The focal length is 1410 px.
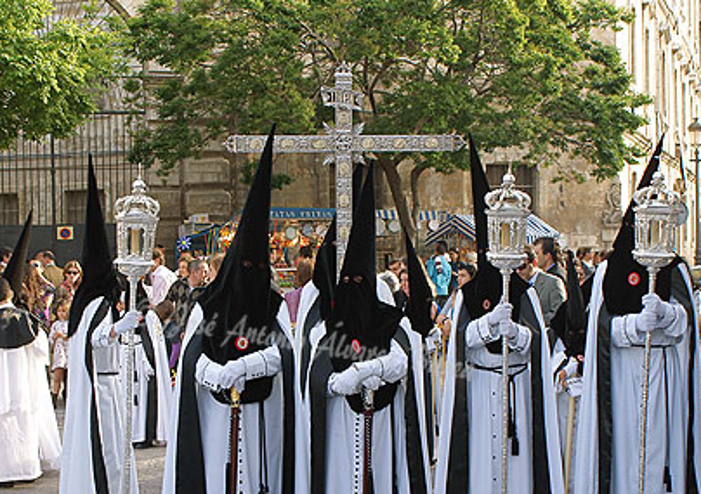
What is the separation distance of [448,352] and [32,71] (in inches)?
589

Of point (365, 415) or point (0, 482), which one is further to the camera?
point (0, 482)

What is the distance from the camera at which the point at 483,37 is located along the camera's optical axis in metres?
28.9

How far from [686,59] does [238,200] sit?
24894 millimetres

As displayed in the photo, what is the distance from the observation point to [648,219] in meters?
9.11

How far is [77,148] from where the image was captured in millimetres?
32701

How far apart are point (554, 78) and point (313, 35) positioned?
4.94 m

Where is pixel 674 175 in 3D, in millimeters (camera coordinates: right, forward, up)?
(10526, 46798, 2303)

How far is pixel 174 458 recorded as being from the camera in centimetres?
786

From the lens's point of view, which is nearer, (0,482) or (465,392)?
(465,392)

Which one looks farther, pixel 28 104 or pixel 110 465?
pixel 28 104

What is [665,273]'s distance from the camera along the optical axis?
370 inches

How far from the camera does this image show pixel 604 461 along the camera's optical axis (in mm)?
9353

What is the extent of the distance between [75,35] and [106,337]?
17.2 m

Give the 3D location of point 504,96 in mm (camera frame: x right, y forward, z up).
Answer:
(3086, 28853, 3035)

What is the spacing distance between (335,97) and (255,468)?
589 cm

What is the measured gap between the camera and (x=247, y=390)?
777 centimetres

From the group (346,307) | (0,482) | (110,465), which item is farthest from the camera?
(0,482)

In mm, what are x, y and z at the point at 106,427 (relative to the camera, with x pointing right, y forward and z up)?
(-1598, 9181, -1183)

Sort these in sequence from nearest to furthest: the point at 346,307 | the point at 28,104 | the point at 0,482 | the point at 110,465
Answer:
the point at 346,307 → the point at 110,465 → the point at 0,482 → the point at 28,104

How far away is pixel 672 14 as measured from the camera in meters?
47.4

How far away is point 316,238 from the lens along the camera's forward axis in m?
25.6

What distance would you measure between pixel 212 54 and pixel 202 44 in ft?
3.03
